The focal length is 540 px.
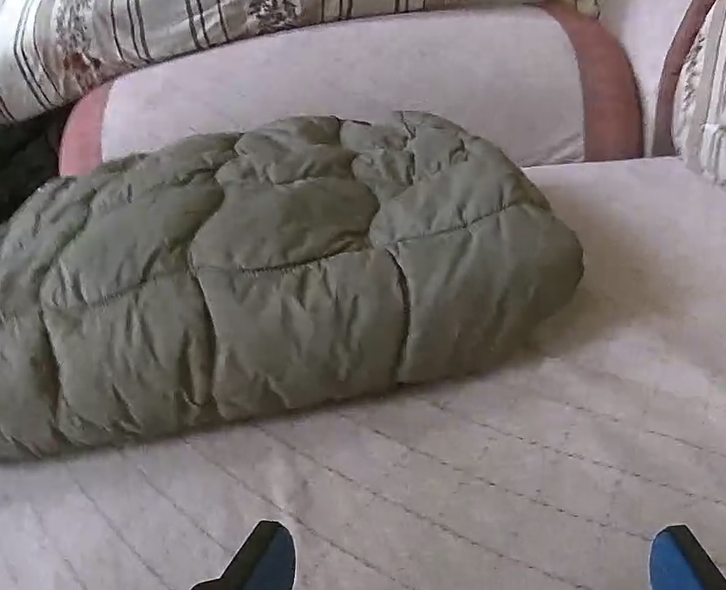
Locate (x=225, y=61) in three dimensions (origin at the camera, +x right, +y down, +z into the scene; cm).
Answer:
(-19.7, -31.8, 66.0)

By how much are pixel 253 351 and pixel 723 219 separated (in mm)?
499

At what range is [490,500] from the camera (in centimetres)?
23.0

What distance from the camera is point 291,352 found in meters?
0.27

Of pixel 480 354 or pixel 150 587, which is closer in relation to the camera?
pixel 150 587

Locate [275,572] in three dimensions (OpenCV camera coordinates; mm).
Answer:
(-20, 56, 99)

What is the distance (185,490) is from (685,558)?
25.3cm

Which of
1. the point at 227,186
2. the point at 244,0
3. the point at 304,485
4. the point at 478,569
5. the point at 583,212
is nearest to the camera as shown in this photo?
the point at 478,569

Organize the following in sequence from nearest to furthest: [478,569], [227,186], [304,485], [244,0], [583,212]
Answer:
[478,569] → [304,485] → [227,186] → [583,212] → [244,0]

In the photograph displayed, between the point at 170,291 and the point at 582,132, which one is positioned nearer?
the point at 170,291

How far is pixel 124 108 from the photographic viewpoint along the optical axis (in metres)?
0.66

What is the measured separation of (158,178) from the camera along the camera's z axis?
1.195 feet

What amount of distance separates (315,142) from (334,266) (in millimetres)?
219

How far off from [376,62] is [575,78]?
26.6 centimetres

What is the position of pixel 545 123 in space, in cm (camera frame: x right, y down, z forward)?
(23.0, -23.6, 65.7)

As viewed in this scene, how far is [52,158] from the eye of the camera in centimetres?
73.6

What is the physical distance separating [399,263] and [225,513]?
6.11 inches

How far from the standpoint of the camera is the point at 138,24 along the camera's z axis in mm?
638

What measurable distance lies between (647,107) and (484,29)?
26.0cm

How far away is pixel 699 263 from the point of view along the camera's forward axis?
1.299 feet

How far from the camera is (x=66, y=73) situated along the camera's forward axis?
673 millimetres

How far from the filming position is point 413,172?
37.8 centimetres
